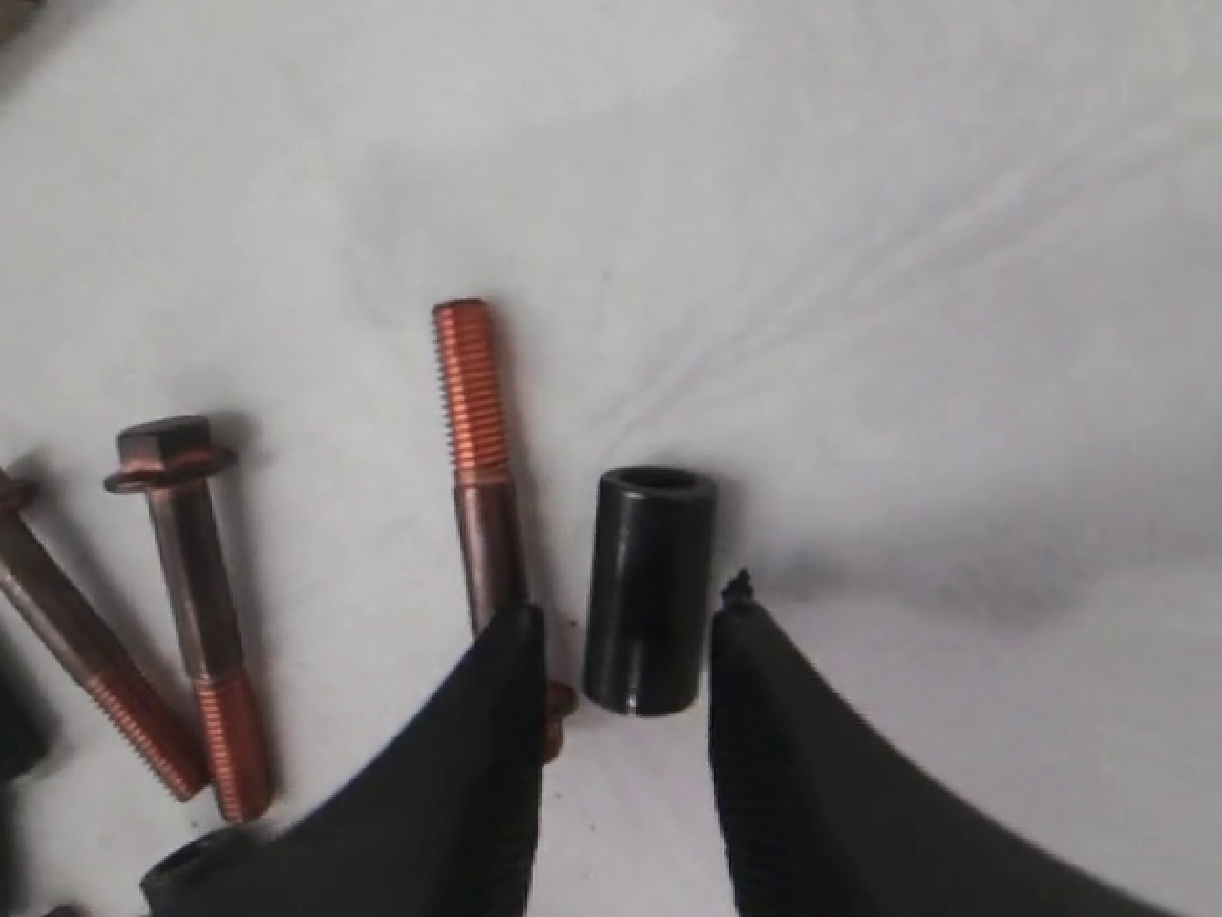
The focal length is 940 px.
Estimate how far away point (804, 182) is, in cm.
14.2
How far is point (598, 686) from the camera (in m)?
0.144
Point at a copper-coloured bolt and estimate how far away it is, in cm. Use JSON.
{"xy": [478, 459], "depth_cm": 14.9}
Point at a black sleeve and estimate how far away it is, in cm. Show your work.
Pixel: (650, 572)
Endpoints: (640, 715), (660, 467)
Apparent size = √((660 - 640)² + (715 - 467)²) = 249 px
Actual size ≈ 3.7 cm
Distance = focal length · actual size / apparent size = 940 · 3.7 / 249 = 14.0 cm
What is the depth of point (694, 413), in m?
0.149
